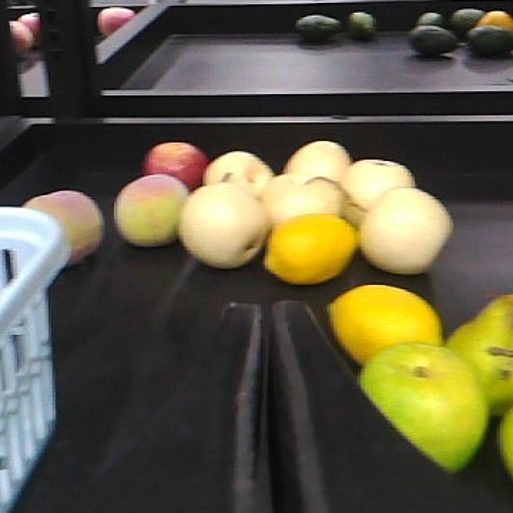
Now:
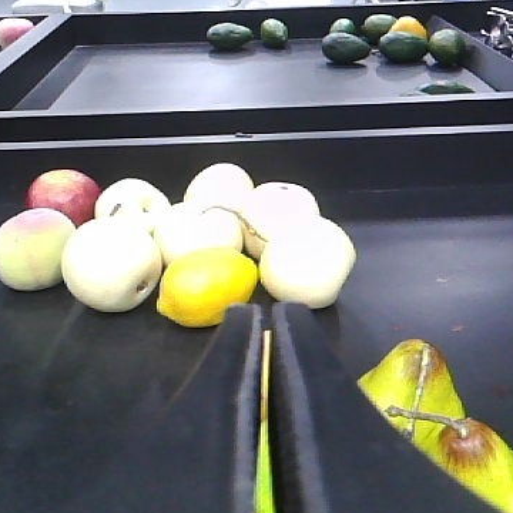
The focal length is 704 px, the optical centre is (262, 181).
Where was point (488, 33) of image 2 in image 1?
out of view
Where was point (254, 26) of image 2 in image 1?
[343, 18]
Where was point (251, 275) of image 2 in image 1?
[351, 241]
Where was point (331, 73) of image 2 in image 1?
[419, 64]
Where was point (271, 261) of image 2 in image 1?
[370, 229]
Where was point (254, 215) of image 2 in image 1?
[353, 188]
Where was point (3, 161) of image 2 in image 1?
[120, 134]
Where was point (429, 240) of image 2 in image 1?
out of view
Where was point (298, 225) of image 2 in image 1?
[396, 197]
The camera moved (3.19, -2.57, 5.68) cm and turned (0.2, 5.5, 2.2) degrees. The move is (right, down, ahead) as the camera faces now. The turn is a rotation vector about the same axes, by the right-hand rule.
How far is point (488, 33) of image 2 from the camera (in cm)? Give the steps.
In image 1: out of view, so can't triangulate
Depth by eye ~ 159.6 cm
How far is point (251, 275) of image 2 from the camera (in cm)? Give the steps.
In image 1: (351, 241)
Lens distortion: small
Corrected for the turn = (351, 241) rotated by (-0.2, -5.5, -2.2) degrees = (285, 241)
Disparity in x = 285 - 251 = 34 px
Pixels from centre = 285 - 262 = 23 px
Depth = (focal length * move right - pixels from centre * move ahead) / disparity = (704 * 3.19 - 23 * 5.68) / 34 = (2245.76 - 130.64) / 34 = 2115.12 / 34 = 62.2 cm
